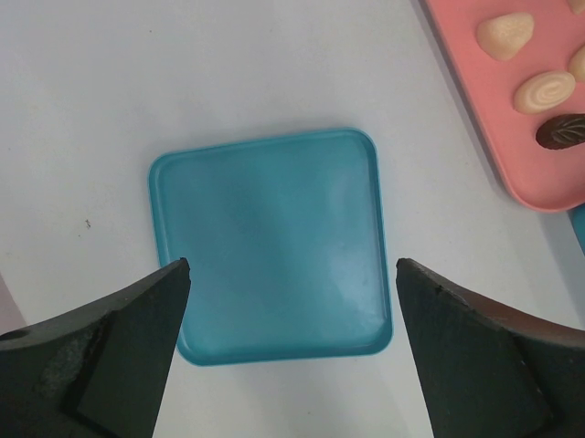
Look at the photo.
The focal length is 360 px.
does the chocolate at (563, 131) fall within 10 centimeters of gripper tips
Format: JSON

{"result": false}

how far r the fingers from the pink tray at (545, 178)
Measure in cm. Format: JSON

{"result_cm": 23.0}

